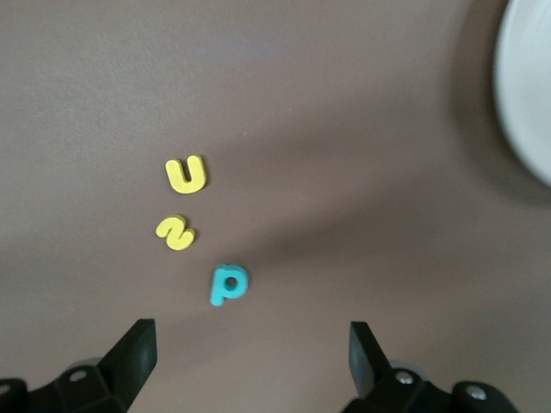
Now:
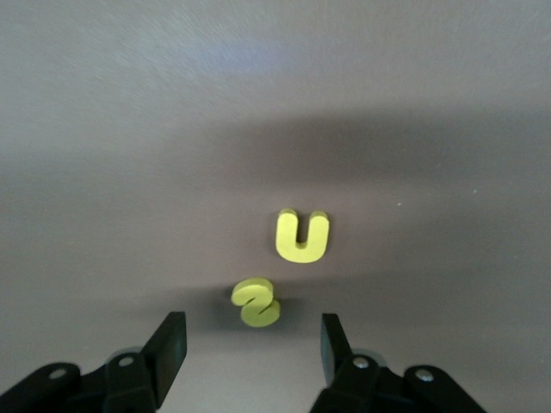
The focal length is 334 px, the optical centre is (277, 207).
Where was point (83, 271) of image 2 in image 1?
[50, 247]
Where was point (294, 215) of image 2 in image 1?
[175, 161]
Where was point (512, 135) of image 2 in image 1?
[296, 66]
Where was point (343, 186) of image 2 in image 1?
[202, 132]
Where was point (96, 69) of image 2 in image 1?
[14, 101]
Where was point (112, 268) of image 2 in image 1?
[69, 238]
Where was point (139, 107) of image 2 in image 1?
[51, 118]
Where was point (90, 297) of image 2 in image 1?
[61, 265]
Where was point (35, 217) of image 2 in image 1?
[4, 216]
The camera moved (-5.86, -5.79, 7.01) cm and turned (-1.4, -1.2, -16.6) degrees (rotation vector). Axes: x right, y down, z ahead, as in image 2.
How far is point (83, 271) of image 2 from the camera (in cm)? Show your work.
Match in image 1: (50, 247)
Lens distortion: small
With the camera's turn undone = (50, 247) rotated by (1.4, 1.2, 16.6) degrees = (59, 174)
Parallax in y = 174 − 271 = -97 px
Pixels from centre = 174 − 207 = -33 px
Depth = (focal length × move down − pixels from centre × move ahead) / parallax = (334 × (-5.79) − (-33) × 7.01) / (-97) = (-1933.86 − (-231.33)) / (-97) = -1702.53 / (-97) = 17.6 cm
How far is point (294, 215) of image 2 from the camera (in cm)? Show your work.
Match in image 1: (175, 161)
Lens distortion: small
With the camera's turn undone = (175, 161) rotated by (1.4, 1.2, 16.6) degrees = (201, 127)
Parallax in x = 201 − 294 = -93 px
Pixels from centre = 201 − 277 = -76 px
Depth = (focal length × move right − pixels from centre × move ahead) / parallax = (334 × (-5.86) − (-76) × 7.01) / (-93) = (-1957.24 − (-532.76)) / (-93) = -1424.48 / (-93) = 15.3 cm
